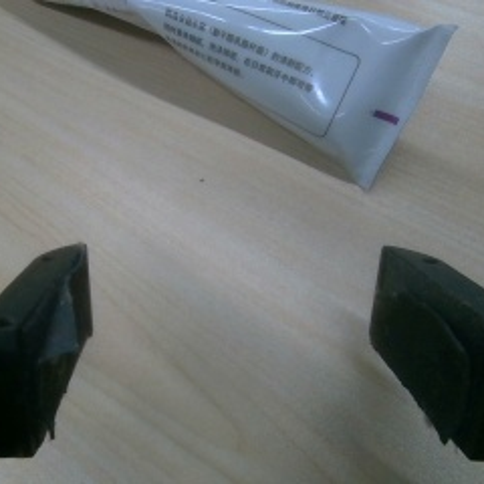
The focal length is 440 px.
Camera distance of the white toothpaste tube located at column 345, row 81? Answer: 12.5 cm
